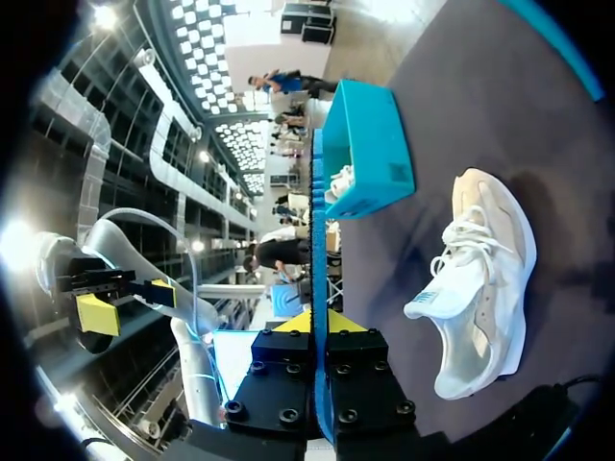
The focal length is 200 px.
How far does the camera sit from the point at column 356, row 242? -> ~0.759m
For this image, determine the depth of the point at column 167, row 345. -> ~4.190m
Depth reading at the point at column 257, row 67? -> ~3.927m
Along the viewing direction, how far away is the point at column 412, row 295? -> ~0.407m
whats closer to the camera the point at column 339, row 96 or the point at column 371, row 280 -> the point at column 339, row 96
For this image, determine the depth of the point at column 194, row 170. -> ~5.872m
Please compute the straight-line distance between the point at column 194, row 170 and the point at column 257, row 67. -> ~4.060m
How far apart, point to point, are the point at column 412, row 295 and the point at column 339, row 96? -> ~0.534m
